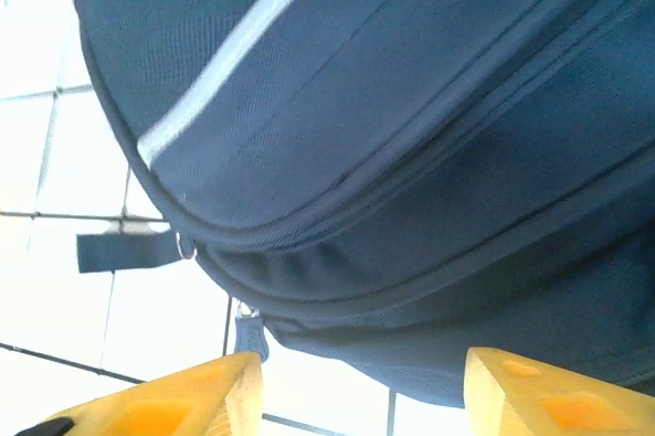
Report the horizontal and vertical correction that brings the gripper in line with the bag @ 428,151. In inches, please. Number only. Positive means right and down. Answer: (+0.6, -1.5)
If I wanted my jaws lined up with the dark strap @ 108,252, how far would I slide sideways? In inches, please. Number only. Count right as positive. Answer: -6.4
Ignoring left-right and up-down, how far ahead of the fingers along the tool axis is the dark strap @ 108,252? In inches, please. Number only. Answer: 6.8
After going 0.52 inches forward, am I still short of the bag @ 428,151? Answer: Yes
